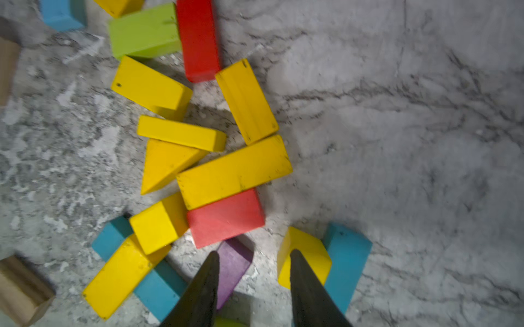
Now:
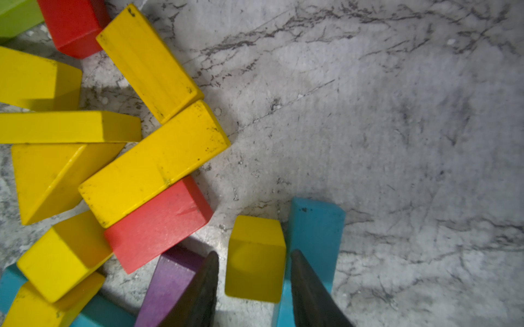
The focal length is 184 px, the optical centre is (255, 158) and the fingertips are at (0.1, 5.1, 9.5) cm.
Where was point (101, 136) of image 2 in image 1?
[211, 147]
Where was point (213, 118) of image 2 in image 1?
[285, 149]
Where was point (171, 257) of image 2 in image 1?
[230, 244]
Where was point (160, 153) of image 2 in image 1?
[241, 166]
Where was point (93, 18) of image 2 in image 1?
[216, 62]
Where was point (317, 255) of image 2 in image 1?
[343, 272]
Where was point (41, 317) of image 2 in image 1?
[137, 263]
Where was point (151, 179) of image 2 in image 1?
[231, 183]
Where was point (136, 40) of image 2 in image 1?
[243, 83]
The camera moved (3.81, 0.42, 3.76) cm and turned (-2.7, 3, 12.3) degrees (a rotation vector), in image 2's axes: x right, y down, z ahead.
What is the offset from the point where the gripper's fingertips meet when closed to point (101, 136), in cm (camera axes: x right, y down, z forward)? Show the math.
Same point in image 1: (211, 147)
Lens distortion: small
Without the rotation = (211, 147) rotated by (2.7, -3, -12.3) degrees = (198, 149)
Disparity in x = 198 - 101 = 97 px
Pixels from centre = 198 - 255 = -57 px
Depth = (focal length * move right - pixels from centre * move ahead) / disparity = (184 * 3.81 - (-57) * 3.76) / 97 = (701.04 - (-214.32)) / 97 = 915.36 / 97 = 9.4 cm
Right of the camera = (x - centre x) * depth / focal length = (101 - 255) * 9.4 / 184 = -7.9 cm
Down from the camera = (y - centre y) * depth / focal length = (136 - 158) * 9.4 / 184 = -1.1 cm
From the fingertips = (right, down, depth) - fingertips = (-7.9, -1.1, 9.4) - (0.1, 5.1, 9.5) = (-8.0, -6.2, -0.1) cm
Is that point where the fingertips would close? no
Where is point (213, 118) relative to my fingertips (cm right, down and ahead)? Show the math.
Same point in image 1: (285, 149)
Lens distortion: small
Without the rotation = (285, 149) rotated by (2.7, -3, -12.3) degrees = (272, 135)
Disparity in x = 272 - 213 = 59 px
Pixels from centre = 272 - 255 = 17 px
Depth = (focal length * move right - pixels from centre * move ahead) / disparity = (184 * 3.81 - 17 * 3.76) / 59 = (701.04 - 63.92) / 59 = 637.12 / 59 = 10.8 cm
Right of the camera ≈ -2.4 cm
Down from the camera ≈ -2.2 cm
From the fingertips = (right, down, depth) - fingertips = (-2.4, -2.2, 10.8) - (0.1, 5.1, 9.5) = (-2.5, -7.3, 1.3) cm
Is that point where the fingertips would close? no
